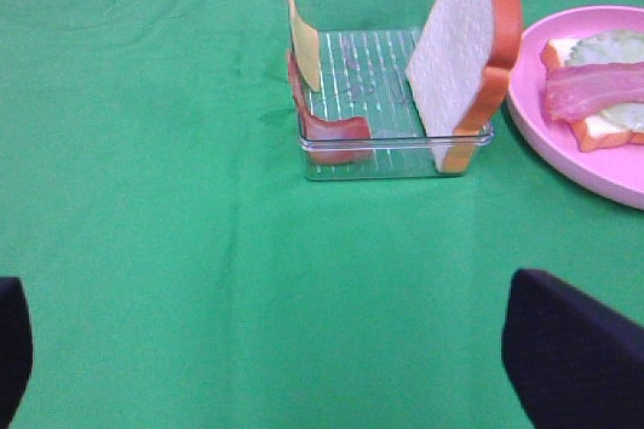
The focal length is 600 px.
Q1. How far left or right of the fingertips is the bacon at x=581, y=90?
A1. Right 9.6 in.

Q2. Is the round pink plate at x=620, y=172 leftwards compared to the claw? (yes/no)
A2. No.

Q3. Tell me the sideways offset of the bread slice at x=458, y=72 relative to the end effector.
A3. Right 5.4 in.

Q4. Along the line the hand is pointing, how far ahead of the fingertips does the bacon at x=581, y=90 lie?
A4. Roughly 13.5 in.

Q5. What's the forward offset of the round pink plate at x=620, y=172 from the fingertips along the tool axis?
A5. Roughly 12.0 in.

